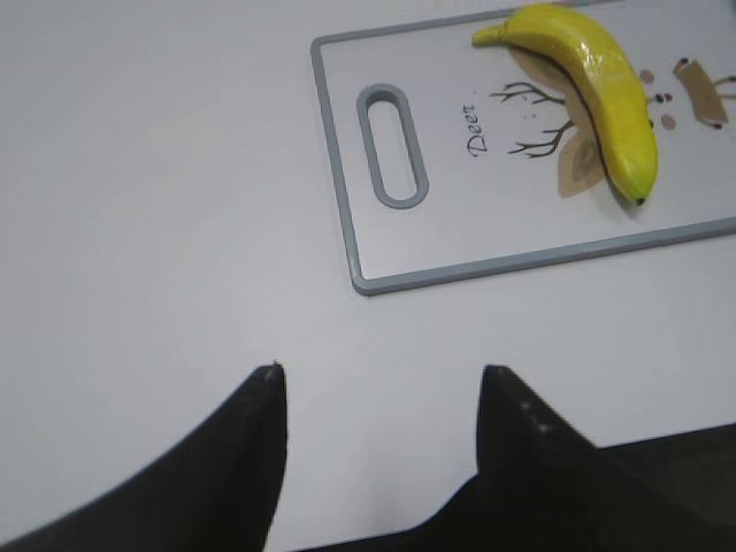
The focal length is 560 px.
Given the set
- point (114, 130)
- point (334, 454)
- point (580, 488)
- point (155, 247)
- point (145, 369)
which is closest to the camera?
point (580, 488)

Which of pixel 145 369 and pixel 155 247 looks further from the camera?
pixel 155 247

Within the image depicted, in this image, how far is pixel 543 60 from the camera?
448 millimetres

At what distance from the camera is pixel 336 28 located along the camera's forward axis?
474 mm

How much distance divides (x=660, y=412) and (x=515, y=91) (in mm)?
249

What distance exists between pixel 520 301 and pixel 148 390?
24.6 centimetres

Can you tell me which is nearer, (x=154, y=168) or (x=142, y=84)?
(x=154, y=168)

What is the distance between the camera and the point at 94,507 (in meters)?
0.070

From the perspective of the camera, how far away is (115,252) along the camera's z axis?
397 mm

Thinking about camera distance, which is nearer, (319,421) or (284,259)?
(319,421)

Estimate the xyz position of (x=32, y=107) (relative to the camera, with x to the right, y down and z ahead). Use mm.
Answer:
(-266, -120, 448)

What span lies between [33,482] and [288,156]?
0.871 ft

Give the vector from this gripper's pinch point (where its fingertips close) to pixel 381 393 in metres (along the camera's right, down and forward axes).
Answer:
(0.004, 0.052, 0.234)

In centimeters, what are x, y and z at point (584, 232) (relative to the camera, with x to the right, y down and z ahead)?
(14.7, -1.8, 38.9)

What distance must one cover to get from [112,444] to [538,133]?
0.357 meters

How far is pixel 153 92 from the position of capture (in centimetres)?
45.2

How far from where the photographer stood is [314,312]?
37.6 cm

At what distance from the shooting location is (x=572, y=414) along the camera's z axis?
0.346m

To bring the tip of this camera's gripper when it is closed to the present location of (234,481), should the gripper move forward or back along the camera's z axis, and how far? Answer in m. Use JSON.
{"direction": "back", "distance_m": 0.037}

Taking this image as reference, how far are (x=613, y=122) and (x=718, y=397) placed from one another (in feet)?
0.624

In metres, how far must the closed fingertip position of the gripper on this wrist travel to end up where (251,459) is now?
0.035

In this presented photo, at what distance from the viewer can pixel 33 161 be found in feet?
1.405

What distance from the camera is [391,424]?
34.6 cm

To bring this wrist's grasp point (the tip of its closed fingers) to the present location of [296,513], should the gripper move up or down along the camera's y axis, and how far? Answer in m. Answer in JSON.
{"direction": "down", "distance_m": 0.114}

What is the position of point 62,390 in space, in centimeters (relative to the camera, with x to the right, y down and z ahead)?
(-19.4, 8.2, 35.9)

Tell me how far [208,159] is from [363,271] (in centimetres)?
15.1

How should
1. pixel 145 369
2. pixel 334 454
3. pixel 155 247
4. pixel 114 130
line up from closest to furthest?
pixel 334 454
pixel 145 369
pixel 155 247
pixel 114 130
